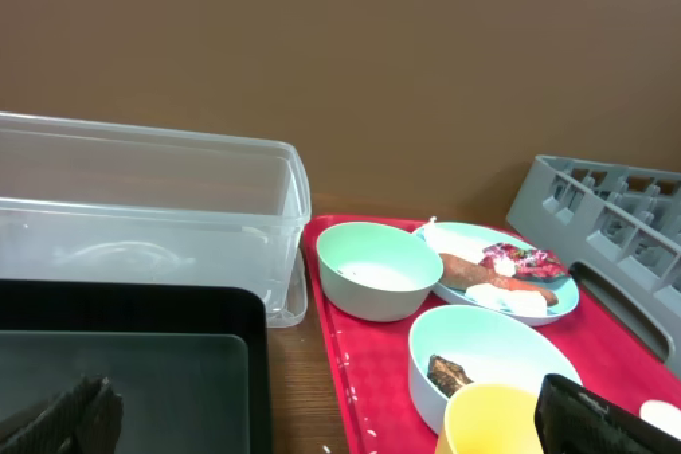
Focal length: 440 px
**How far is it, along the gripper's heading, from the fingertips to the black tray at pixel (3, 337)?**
~6.8 in

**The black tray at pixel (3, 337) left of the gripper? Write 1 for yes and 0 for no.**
1

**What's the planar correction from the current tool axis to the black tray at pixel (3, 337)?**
left: 9.1 in; down: 4.8 in

